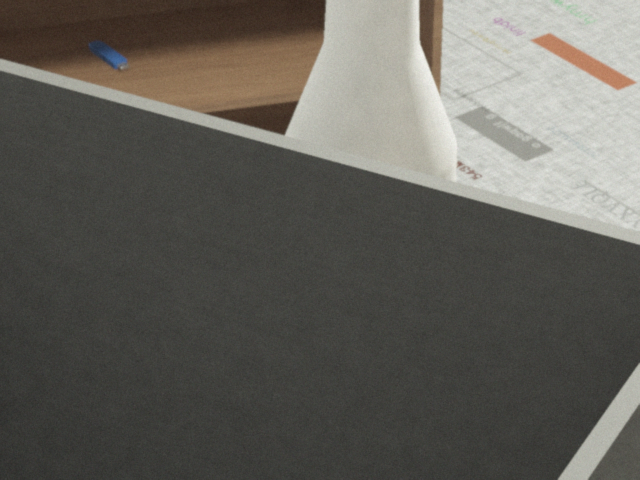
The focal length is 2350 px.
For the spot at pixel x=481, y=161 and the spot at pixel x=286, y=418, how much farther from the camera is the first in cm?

163.3 cm

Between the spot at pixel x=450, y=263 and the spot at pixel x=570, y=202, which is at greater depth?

the spot at pixel x=570, y=202

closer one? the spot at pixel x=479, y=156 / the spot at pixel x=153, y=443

the spot at pixel x=153, y=443

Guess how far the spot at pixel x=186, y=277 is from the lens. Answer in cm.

68.8 cm

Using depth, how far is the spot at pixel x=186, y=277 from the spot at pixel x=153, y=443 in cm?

6.8 cm

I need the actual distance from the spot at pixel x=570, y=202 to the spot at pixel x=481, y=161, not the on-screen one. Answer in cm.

11.2 cm

